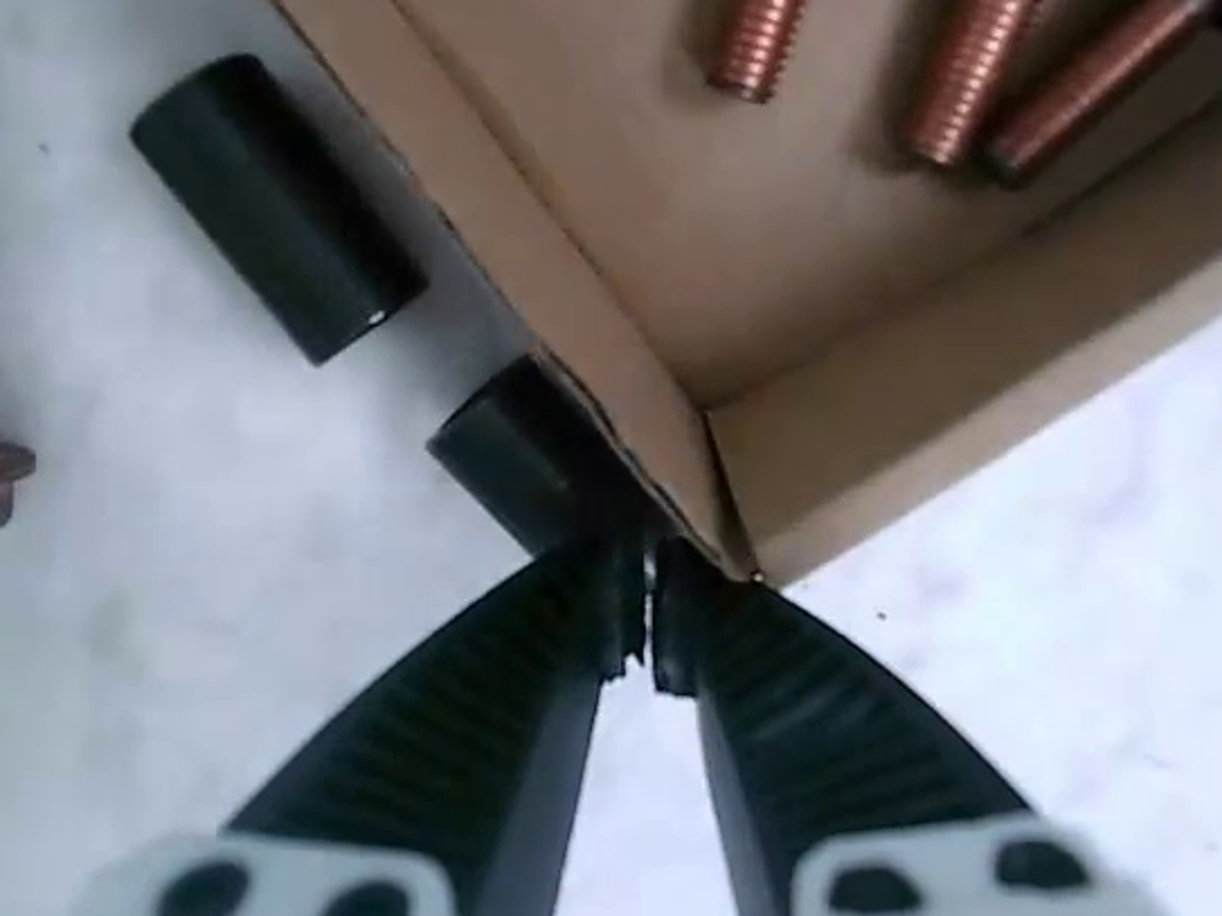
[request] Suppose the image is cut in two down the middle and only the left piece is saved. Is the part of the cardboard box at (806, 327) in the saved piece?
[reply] no
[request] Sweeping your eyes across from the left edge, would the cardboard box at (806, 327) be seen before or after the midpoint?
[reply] after
